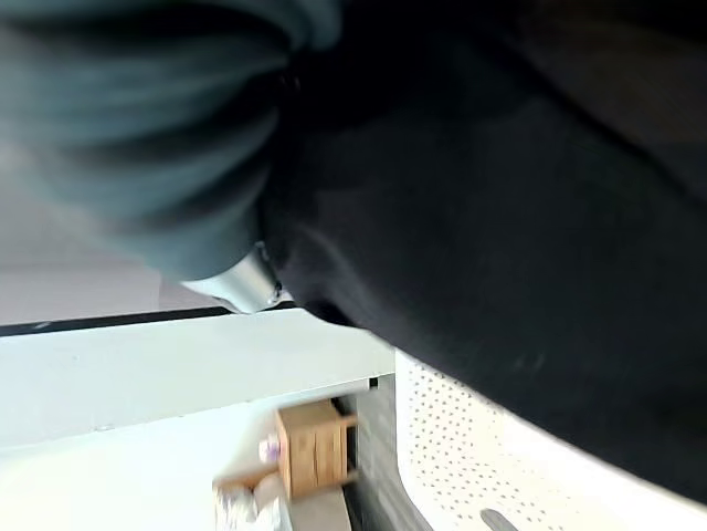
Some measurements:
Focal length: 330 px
Does the camera see pixel <462, 377> from a shorter distance than pixel <515, 509>? yes
From the camera's point of view, how much farther is pixel <472, 479> than pixel <75, 219>? Round it. 23 cm
depth of pixel <254, 151>
Round it. 6 cm
How far away does pixel <657, 288> sit from the point where this was shot? Round it. 6 cm
